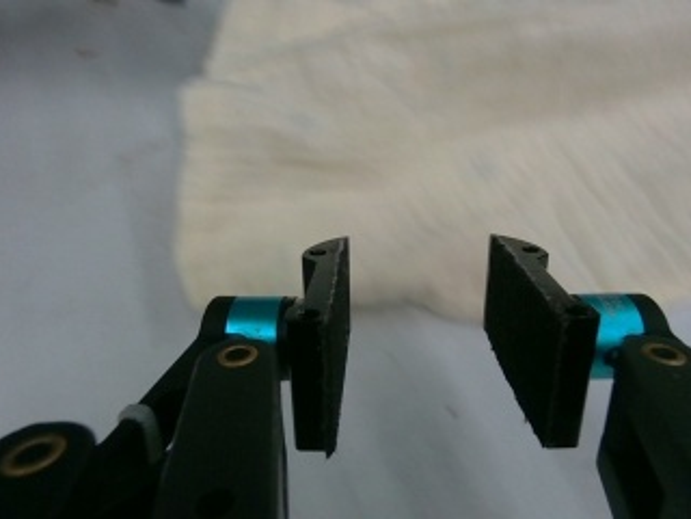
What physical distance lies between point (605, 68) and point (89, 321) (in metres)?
0.258

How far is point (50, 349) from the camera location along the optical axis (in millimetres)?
172

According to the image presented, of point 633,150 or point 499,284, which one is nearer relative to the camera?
point 499,284

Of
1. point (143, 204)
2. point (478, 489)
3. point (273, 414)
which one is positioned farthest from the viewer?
point (143, 204)

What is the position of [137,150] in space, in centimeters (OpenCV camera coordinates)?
(-9.6, -5.0, 22.1)

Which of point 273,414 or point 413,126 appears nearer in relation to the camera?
point 273,414

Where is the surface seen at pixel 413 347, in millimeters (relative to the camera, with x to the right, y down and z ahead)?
(24, 30, 161)

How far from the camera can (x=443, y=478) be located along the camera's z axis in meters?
0.139

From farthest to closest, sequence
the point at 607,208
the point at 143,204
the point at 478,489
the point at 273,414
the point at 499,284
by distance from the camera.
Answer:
the point at 143,204
the point at 607,208
the point at 478,489
the point at 499,284
the point at 273,414

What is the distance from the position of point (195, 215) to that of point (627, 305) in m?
0.166

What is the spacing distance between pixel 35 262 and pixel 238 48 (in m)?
0.147

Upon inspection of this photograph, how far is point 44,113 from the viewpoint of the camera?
240 millimetres

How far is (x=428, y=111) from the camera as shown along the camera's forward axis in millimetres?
220

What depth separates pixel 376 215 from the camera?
0.191 metres

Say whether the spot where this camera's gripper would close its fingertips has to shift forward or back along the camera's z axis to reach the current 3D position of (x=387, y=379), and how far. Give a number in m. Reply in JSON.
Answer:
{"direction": "forward", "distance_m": 0.044}

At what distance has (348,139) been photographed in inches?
8.42

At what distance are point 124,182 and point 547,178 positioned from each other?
18.3cm

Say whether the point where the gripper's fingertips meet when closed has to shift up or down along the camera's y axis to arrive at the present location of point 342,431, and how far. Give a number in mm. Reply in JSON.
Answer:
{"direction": "down", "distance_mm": 48}

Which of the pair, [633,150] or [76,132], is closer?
[633,150]

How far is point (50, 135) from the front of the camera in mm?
231

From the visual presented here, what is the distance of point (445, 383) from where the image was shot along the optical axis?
0.153 meters

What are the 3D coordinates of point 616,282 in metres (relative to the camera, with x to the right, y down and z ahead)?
(0.100, 0.008, 0.167)

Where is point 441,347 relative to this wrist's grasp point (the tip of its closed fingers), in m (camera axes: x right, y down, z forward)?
(0.018, 0.024, 0.048)

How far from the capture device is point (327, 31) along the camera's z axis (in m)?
0.258

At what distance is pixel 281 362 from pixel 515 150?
0.164 meters

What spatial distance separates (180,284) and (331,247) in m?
0.099

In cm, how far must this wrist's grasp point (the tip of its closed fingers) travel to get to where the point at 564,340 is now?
4.7
